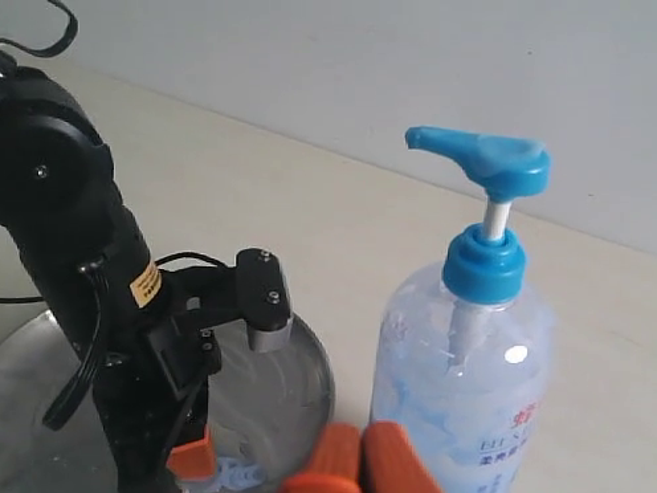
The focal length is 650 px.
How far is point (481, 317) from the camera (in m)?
0.295
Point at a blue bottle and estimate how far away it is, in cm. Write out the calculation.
Pixel: (461, 378)
Opposite edges: (384, 316), (552, 338)
Size in pixels = √((552 - 384)² + (338 - 316)²) = 169 px
Actual size ≈ 8.1 cm
Depth = focal length · actual size / size in pixels = 650 · 8.1 / 169 = 31.2 cm
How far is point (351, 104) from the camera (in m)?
0.733
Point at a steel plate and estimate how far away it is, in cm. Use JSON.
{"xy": [11, 457], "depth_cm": 44.0}
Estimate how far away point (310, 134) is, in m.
0.787
